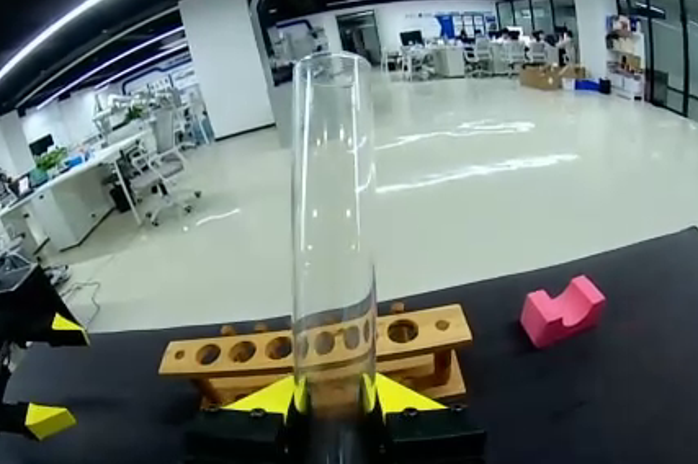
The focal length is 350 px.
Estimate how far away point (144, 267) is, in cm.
219.0
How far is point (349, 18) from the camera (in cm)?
550.4
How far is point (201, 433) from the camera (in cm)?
6.8
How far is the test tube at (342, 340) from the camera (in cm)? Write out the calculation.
True span ≈ 2.1 cm
Edges: (295, 340), (373, 340)
Apparent span = 373 − 295 = 78 px
Depth = focal length × true span / apparent span = 350 × 2.1 / 78 = 9.4 cm
